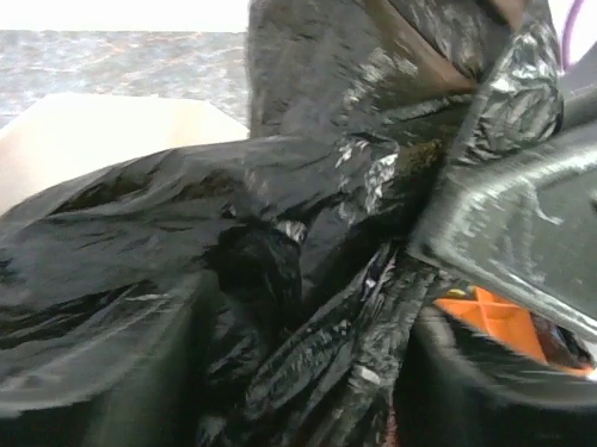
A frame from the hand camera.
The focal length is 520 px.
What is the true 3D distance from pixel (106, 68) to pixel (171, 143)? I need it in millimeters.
Roughly 415mm in a straight line.
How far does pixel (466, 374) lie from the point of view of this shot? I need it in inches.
Looks like 2.9in.
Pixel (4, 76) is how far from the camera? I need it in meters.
Pixel (4, 76) sits about 0.606m away.
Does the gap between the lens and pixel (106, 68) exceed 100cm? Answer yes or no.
no
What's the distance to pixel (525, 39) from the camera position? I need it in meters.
It's roughly 0.089m from the lens.
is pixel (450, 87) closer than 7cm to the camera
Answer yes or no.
no
